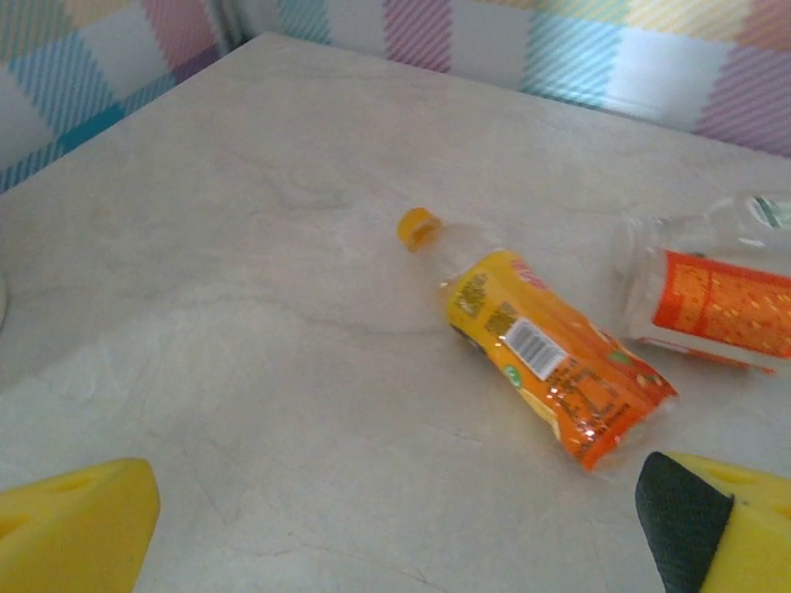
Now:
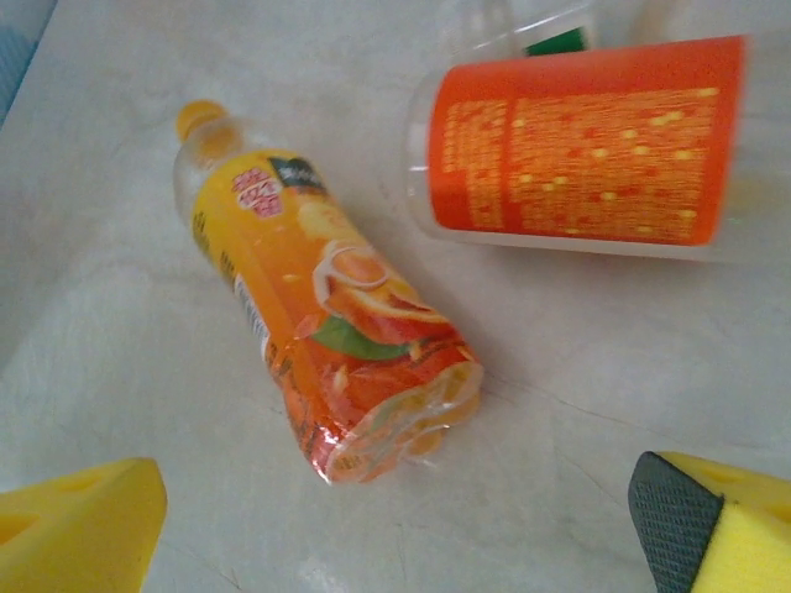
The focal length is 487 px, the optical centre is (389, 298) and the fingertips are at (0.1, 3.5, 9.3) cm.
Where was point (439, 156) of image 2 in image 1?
[671, 285]
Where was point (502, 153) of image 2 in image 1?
[706, 292]
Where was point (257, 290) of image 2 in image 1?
[550, 328]
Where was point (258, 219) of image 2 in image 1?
[536, 289]
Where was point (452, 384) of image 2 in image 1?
[656, 416]
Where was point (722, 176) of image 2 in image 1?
out of view
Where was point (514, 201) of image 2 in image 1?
[707, 317]
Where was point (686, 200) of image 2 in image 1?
[790, 333]
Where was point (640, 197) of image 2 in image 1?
[770, 328]
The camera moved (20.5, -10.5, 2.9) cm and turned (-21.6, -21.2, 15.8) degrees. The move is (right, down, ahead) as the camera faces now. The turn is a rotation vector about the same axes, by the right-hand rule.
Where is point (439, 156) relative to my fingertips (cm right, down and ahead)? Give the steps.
In image 1: (671, 285)
Lens distortion: small
With the camera's turn undone = (671, 285) rotated by (21.6, 21.2, -15.8) degrees = (1019, -122)
Disparity in x = 1019 - 439 = 580 px
Pixels from centre = 1019 - 389 = 630 px
Depth = (focal length × move right - pixels from centre × move ahead) / disparity = (487 × 20.5 - 630 × 2.9) / 580 = (9983.5 - 1827) / 580 = 8156.5 / 580 = 14.1 cm
Right of the camera = (x - centre x) × depth / focal length = (439 - 389) × 14.1 / 487 = 1.4 cm
Down from the camera = (y - centre y) × depth / focal length = (156 - 298) × 14.1 / 487 = -4.1 cm
From the fingertips = (right, down, depth) - fingertips = (1.4, -4.1, 14.1) - (0.1, 3.5, 9.3) = (1.3, -7.6, 4.8) cm
Between the fingers? no
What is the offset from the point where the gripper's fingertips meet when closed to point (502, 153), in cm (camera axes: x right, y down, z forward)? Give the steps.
In image 1: (706, 292)
Lens distortion: small
With the camera's turn undone = (706, 292) rotated by (21.6, 21.2, -15.8) degrees = (1100, -140)
Disparity in x = 1100 - 502 = 598 px
Pixels from centre = 1100 - 389 = 711 px
Depth = (focal length × move right - pixels from centre × move ahead) / disparity = (487 × 20.5 - 711 × 2.9) / 598 = (9983.5 - 2061.9) / 598 = 7921.6 / 598 = 13.2 cm
Right of the camera = (x - centre x) × depth / focal length = (502 - 389) × 13.2 / 487 = 3.1 cm
Down from the camera = (y - centre y) × depth / focal length = (153 - 298) × 13.2 / 487 = -3.9 cm
From the fingertips = (right, down, depth) - fingertips = (3.1, -3.9, 13.2) - (0.1, 3.5, 9.3) = (3.0, -7.4, 3.9) cm
Between the fingers? no
